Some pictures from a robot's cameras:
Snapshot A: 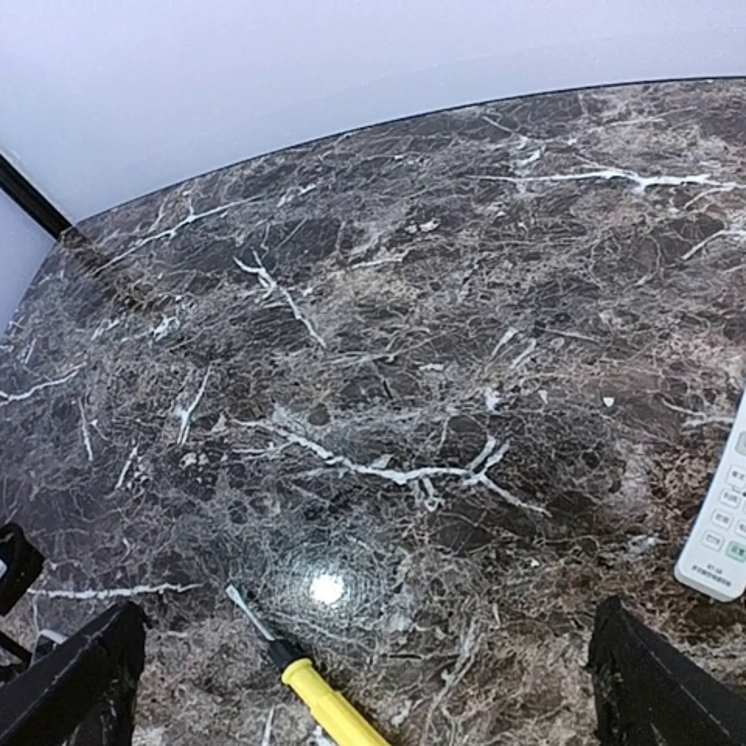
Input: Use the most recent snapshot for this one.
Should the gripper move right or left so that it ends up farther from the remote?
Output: left
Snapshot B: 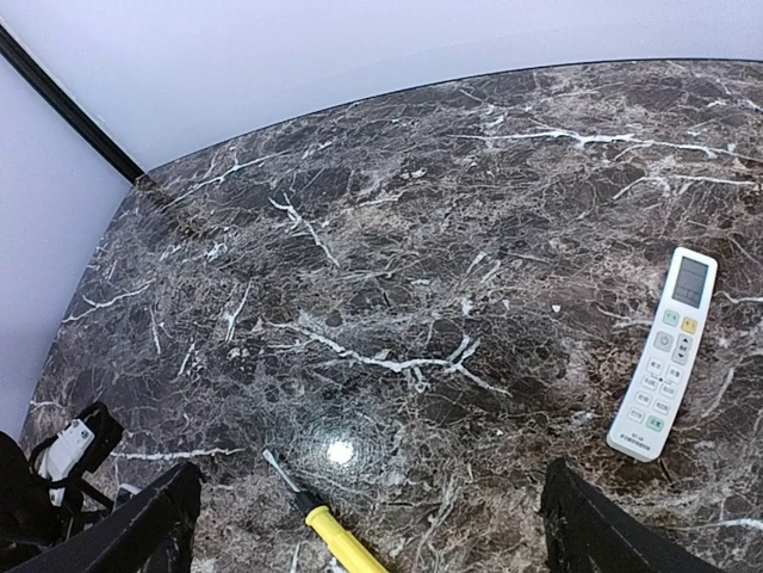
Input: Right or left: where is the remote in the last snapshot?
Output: right
